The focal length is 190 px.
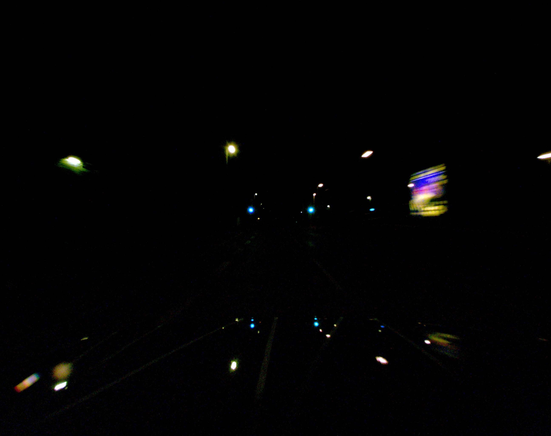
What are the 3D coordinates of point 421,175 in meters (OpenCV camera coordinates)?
(4.85, -1.50, 6.48)

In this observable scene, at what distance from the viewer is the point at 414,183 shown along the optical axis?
6.78 meters

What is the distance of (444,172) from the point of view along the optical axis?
5.56 m

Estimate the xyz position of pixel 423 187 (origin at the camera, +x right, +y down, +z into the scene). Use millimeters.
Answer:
(4875, -1079, 6441)

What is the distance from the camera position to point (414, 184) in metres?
6.83

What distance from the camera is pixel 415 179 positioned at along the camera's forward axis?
6735mm

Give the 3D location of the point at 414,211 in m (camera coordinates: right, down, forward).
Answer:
(4.88, -0.32, 6.84)

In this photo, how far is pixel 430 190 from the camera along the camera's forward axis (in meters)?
6.09

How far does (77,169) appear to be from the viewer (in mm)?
16441

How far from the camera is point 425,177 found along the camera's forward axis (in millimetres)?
6317

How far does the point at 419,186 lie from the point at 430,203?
73cm

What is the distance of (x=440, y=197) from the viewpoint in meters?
5.70

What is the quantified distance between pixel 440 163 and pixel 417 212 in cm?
170

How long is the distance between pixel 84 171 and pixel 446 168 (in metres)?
24.8

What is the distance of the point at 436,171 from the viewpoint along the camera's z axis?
232 inches
